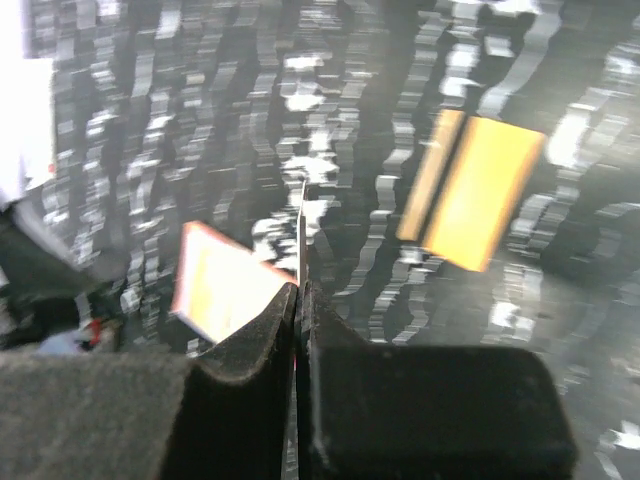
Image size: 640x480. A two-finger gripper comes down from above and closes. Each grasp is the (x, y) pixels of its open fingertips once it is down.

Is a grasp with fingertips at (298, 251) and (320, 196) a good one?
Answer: Yes

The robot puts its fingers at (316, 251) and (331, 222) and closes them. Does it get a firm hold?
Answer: Yes

